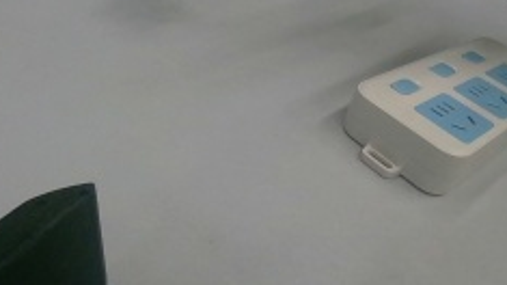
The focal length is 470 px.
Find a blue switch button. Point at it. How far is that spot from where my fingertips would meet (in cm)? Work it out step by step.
Where the fingertips would meet: at (327, 199), depth ≈ 11.4 cm
Blue switch button: at (441, 109), depth ≈ 25.4 cm
Forward = object depth - fingertip depth = 25.4 - 11.4 = 14.0 cm
Right of the fingertips ≈ 7.4 cm
Down from the fingertips ≈ -4.0 cm
Straight-line distance = √(forward² + right² + down²) = √(14.0² + 7.4² + (-4.0)²) = 16.3 cm
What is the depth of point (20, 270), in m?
0.065
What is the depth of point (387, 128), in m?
0.244
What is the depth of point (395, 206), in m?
0.233
